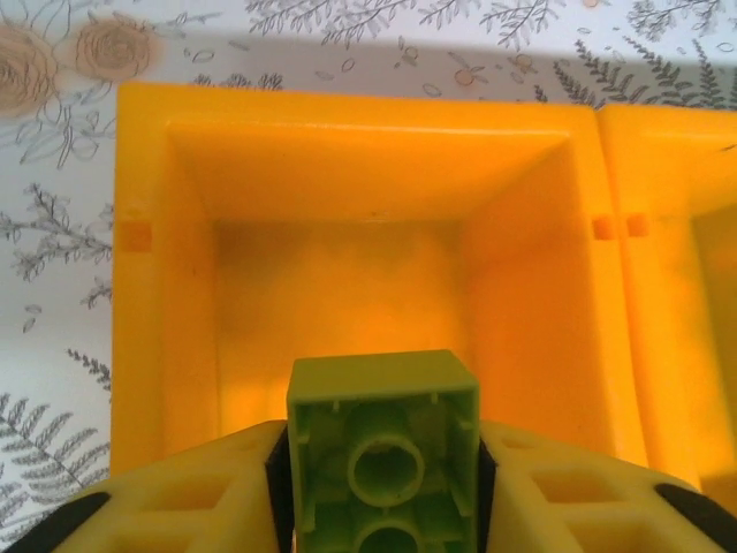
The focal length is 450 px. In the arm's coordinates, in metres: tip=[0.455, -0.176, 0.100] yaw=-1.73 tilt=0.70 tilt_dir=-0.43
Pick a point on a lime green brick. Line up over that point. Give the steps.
Lime green brick: at (384, 451)
Where the gripper would land: (381, 441)
Offset right in the picture: about -0.002 m
Offset up in the picture: about 0.001 m
Picture right, in the arm's axes = (cos(yaw), sin(yaw)) = (cos(-1.73), sin(-1.73)) = (-0.159, -0.987)
Picture up, in the arm's axes = (-sin(yaw), cos(yaw)) = (0.987, -0.159)
Move = offset right * picture right + offset up * picture up = -0.002 * (-0.159, -0.987) + 0.001 * (0.987, -0.159) = (0.001, 0.002) m
Goal = tip + move = (0.455, -0.176) + (0.001, 0.002) = (0.456, -0.174) m
Distance to move = sqrt(0.001^2 + 0.002^2) = 0.002 m
Lined up before the move (within 0.02 m)? 0.002 < 0.02, so yes
